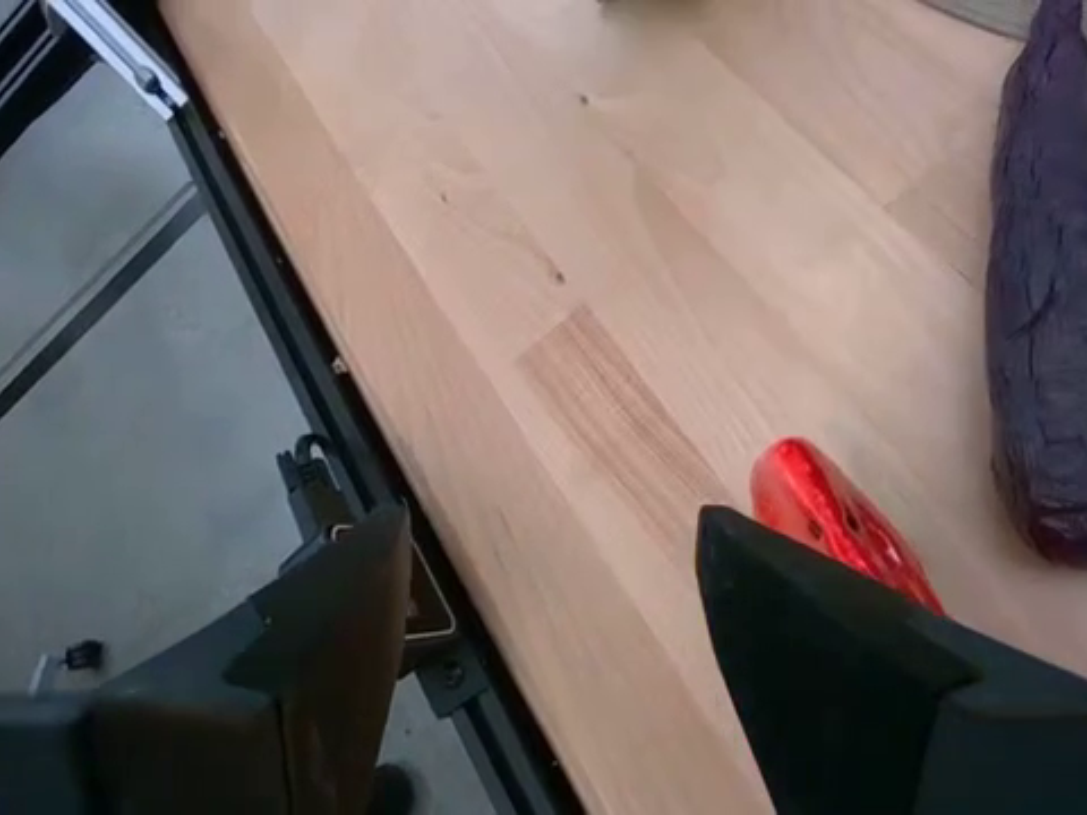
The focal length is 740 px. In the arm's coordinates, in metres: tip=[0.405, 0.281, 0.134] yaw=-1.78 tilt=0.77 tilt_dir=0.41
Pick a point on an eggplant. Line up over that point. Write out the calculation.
Eggplant: pixel (1079, 438)
Going straight down, the gripper lands at: (756, 564)
Offset right in the picture ≈ 0.081 m
Offset up in the picture ≈ 0.026 m
Picture right, in the arm's axes = (cos(yaw), sin(yaw)) = (cos(-1.78), sin(-1.78)) = (-0.208, -0.978)
Picture up, in the arm's axes = (-sin(yaw), cos(yaw)) = (0.978, -0.208)
Move = offset right × picture right + offset up × picture up = 0.081 × (-0.208, -0.978) + 0.026 × (0.978, -0.208) = (0.009, -0.085) m
Target = tip + move = (0.405, 0.281) + (0.009, -0.085) = (0.414, 0.196) m
Distance to move = √(0.009² + (-0.085)²) = 0.085 m
Lined up before moving (within 0.02 m)? 0.085 ≥ 0.02, so no
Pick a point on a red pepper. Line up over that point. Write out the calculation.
Red pepper: pixel (811, 505)
Going straight down, the gripper lands at: (756, 564)
Offset right in the picture ≈ 0.024 m
Offset up in the picture ≈ 0.010 m
Picture right, in the arm's axes = (cos(yaw), sin(yaw)) = (cos(-1.78), sin(-1.78)) = (-0.208, -0.978)
Picture up, in the arm's axes = (-sin(yaw), cos(yaw)) = (0.978, -0.208)
Move = offset right × picture right + offset up × picture up = 0.024 × (-0.208, -0.978) + 0.010 × (0.978, -0.208) = (0.005, -0.026) m
Target = tip + move = (0.405, 0.281) + (0.005, -0.026) = (0.410, 0.255) m
Distance to move = √(0.005² + (-0.026)²) = 0.026 m
Lined up before moving (within 0.02 m)? 0.026 ≥ 0.02, so no
